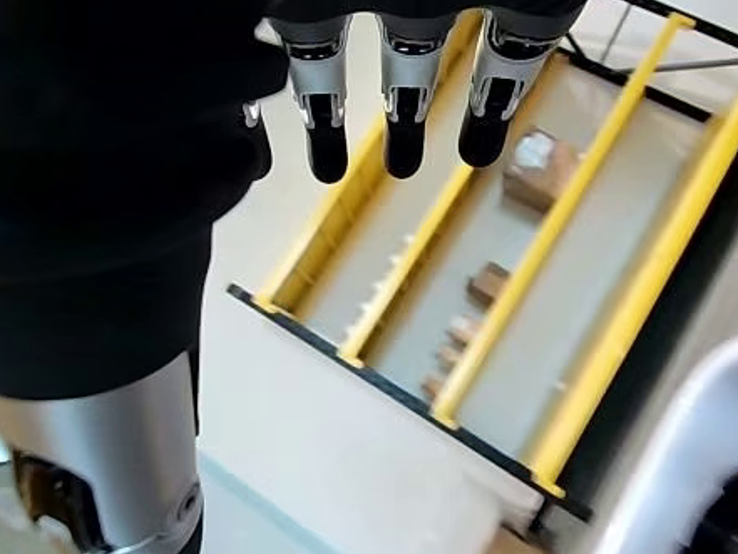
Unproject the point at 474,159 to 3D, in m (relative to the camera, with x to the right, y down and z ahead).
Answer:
(0.039, -0.044, 0.194)

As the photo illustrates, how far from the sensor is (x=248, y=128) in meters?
0.073

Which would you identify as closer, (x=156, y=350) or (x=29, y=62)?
(x=29, y=62)

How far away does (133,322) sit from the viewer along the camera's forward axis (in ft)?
0.261

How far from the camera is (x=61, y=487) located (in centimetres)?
9.6

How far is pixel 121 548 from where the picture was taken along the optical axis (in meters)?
0.107

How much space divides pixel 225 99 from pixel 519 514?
6.531 feet

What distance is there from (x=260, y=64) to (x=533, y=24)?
0.068m

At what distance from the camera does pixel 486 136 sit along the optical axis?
0.181 meters

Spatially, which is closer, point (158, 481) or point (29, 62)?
point (29, 62)

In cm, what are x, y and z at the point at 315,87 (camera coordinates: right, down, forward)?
(-1.6, -5.7, 15.7)

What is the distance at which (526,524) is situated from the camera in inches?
68.94

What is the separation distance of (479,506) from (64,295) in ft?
6.583

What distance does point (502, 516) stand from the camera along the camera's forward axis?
183.8 cm

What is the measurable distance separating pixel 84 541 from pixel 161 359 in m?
0.045

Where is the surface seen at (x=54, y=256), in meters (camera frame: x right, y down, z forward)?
(-0.037, -0.002, 0.064)

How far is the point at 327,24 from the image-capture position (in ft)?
0.416

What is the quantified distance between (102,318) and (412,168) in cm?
15.5

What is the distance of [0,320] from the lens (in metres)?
0.071
